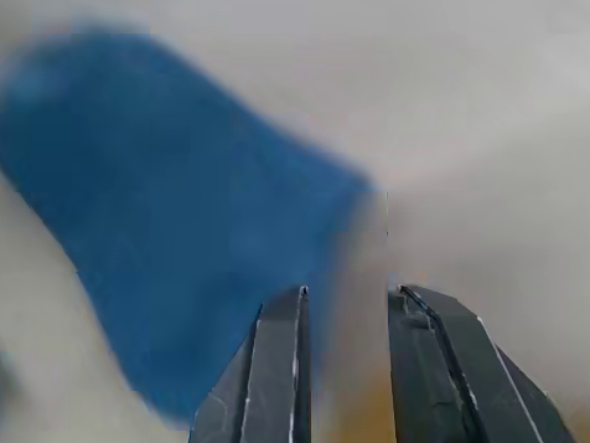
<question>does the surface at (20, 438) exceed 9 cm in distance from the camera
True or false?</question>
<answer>True</answer>
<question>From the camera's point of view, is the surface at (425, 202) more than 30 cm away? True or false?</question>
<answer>False</answer>
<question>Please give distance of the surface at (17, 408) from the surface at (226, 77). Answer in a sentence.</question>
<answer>The vector from the surface at (17, 408) to the surface at (226, 77) has a length of 13.3 cm.</answer>
